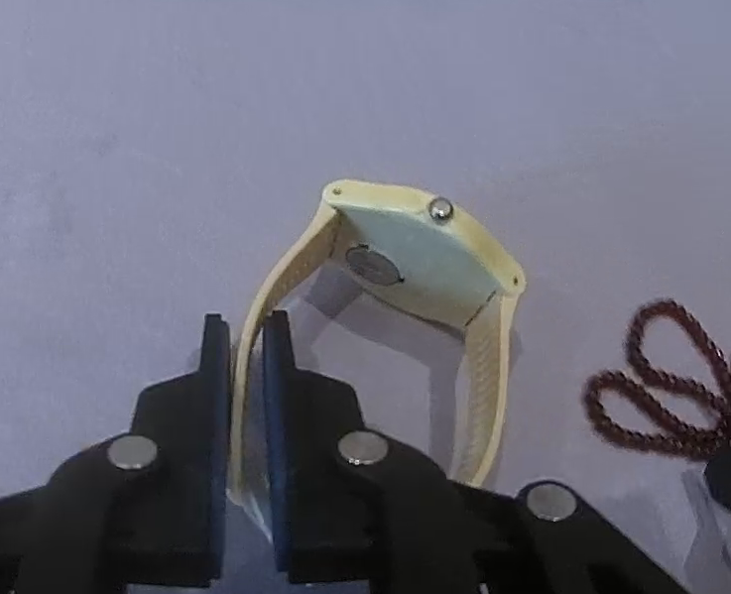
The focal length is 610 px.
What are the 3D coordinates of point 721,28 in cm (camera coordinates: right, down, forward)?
(21.7, -14.0, 28.8)

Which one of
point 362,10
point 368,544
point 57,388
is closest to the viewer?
point 368,544

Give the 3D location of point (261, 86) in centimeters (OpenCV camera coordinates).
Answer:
(-3.3, -6.9, 18.9)

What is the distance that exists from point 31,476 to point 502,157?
16.6 cm

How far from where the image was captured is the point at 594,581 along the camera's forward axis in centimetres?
6.7

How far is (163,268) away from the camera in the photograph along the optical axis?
151 millimetres

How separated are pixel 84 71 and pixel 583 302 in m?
0.18

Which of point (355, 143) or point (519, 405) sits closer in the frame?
point (519, 405)

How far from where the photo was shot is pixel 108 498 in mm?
69

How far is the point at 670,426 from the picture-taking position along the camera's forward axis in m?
0.16

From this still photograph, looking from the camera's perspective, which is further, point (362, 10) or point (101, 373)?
point (362, 10)

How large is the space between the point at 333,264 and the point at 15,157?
0.333 ft

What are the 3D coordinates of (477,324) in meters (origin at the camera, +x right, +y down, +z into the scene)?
(0.027, 0.007, 0.144)

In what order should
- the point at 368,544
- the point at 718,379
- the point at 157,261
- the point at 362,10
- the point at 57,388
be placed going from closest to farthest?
the point at 368,544 < the point at 57,388 < the point at 157,261 < the point at 718,379 < the point at 362,10

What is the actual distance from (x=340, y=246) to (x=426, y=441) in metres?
0.05

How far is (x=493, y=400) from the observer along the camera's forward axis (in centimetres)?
12.9

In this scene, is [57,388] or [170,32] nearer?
[57,388]

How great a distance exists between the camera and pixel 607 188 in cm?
20.0

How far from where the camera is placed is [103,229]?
152 mm

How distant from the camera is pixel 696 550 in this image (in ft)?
0.48

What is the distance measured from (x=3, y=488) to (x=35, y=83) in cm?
13.2

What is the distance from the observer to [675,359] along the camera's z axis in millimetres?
172

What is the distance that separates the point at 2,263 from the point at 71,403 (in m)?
0.04
